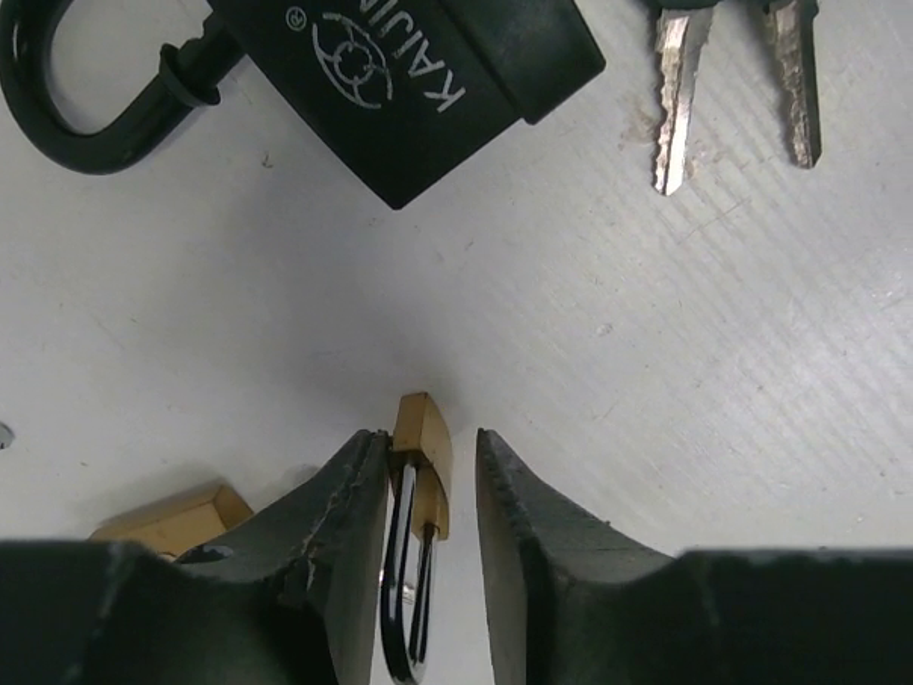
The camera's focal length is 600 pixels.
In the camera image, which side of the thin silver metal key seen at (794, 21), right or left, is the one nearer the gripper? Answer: left
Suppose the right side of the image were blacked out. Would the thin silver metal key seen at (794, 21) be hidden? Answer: yes
